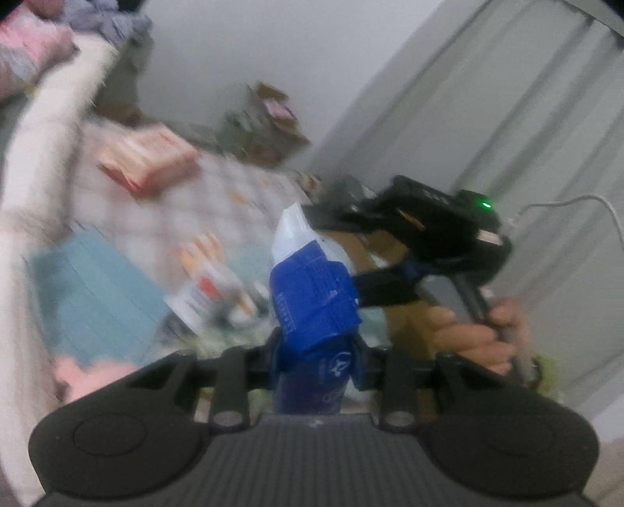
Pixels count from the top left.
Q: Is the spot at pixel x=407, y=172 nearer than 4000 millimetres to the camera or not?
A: yes
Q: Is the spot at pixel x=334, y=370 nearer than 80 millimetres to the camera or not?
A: no
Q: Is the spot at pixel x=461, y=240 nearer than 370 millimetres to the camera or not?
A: yes
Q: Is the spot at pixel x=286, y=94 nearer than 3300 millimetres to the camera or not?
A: yes
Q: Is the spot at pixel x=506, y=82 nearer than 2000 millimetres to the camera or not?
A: yes
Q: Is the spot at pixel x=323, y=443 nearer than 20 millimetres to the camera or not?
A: no
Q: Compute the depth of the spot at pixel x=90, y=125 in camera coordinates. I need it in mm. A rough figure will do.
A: 368 millimetres
